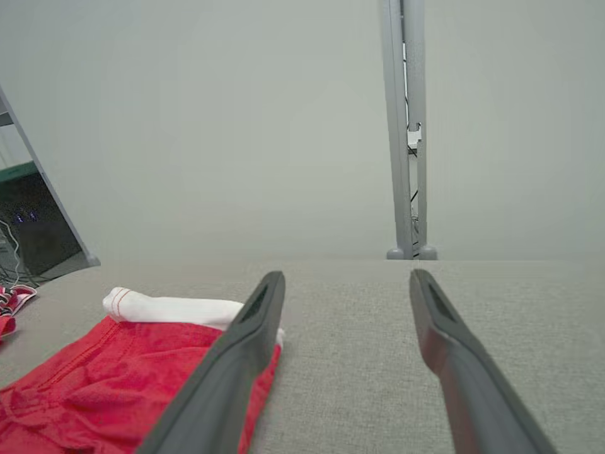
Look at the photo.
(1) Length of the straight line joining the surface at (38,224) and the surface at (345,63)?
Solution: approx. 177.8 cm
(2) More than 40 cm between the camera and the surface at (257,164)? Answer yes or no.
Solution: yes
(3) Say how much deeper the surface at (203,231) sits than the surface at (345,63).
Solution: approx. 29.0 cm
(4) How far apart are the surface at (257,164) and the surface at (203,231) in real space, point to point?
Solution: approx. 26.5 cm
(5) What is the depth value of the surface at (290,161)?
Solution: approx. 70.2 cm
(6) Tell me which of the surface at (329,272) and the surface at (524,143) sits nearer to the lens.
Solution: the surface at (329,272)
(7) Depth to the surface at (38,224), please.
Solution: approx. 167.6 cm
